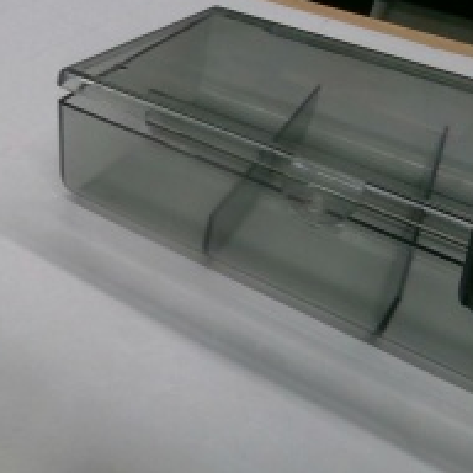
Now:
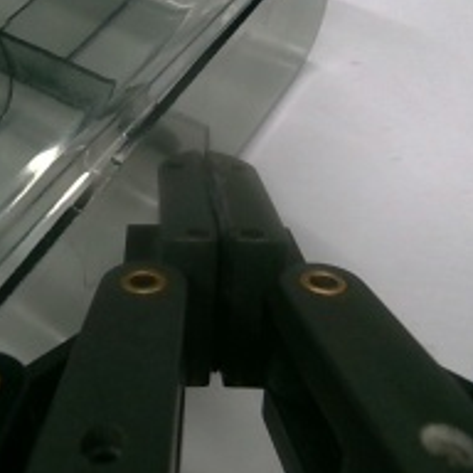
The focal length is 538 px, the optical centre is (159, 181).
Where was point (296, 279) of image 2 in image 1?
on the gripper
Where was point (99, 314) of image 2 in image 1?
on the gripper
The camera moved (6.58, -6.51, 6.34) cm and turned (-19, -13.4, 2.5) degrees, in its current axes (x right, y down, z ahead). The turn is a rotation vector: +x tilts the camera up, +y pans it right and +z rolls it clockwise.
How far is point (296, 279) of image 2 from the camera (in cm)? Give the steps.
Match in image 1: it moves with the camera, so can't triangulate
Depth by eye ≈ 7.2 cm
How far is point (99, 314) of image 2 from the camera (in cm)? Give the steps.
Match in image 1: it moves with the camera, so can't triangulate
Depth by eye ≈ 6.5 cm
